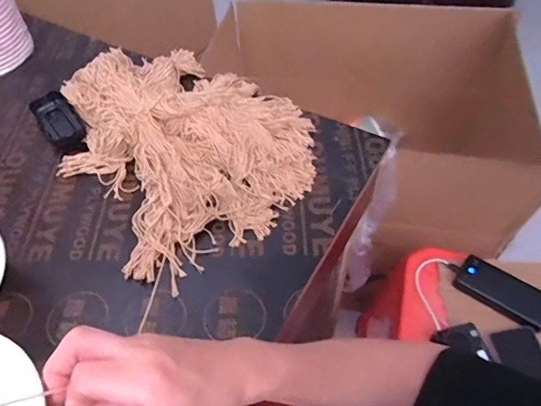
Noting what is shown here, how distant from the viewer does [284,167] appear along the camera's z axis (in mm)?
545

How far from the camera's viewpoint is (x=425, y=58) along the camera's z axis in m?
1.198

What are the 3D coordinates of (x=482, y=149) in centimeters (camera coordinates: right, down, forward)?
(68.0, -17.3, 144.8)

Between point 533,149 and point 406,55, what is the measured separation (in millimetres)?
525

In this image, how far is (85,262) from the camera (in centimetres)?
49.3

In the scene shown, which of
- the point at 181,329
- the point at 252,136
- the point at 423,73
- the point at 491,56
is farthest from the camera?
the point at 423,73

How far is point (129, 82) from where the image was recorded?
59.2 centimetres

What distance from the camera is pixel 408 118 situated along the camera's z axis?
4.774ft

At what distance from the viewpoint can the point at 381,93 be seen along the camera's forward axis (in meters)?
1.389

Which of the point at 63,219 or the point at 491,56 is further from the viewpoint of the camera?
the point at 491,56

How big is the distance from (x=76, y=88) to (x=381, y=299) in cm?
87.1

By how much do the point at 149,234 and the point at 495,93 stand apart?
43.72 inches

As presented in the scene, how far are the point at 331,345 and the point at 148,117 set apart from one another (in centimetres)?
36.9

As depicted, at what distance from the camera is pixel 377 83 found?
4.447ft

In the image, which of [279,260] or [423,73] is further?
[423,73]

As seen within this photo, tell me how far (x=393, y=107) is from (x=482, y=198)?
661 millimetres

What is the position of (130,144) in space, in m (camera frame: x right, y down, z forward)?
(-0.187, -0.078, 0.575)

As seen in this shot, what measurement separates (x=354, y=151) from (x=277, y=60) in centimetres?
90.9

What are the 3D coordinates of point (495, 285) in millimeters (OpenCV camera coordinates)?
(406, 148, 812)

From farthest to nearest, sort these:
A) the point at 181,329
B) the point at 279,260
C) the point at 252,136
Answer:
the point at 252,136 → the point at 279,260 → the point at 181,329

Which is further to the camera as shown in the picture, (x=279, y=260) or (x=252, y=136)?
(x=252, y=136)

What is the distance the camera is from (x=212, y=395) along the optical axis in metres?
0.293

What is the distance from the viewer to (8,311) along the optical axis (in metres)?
0.456
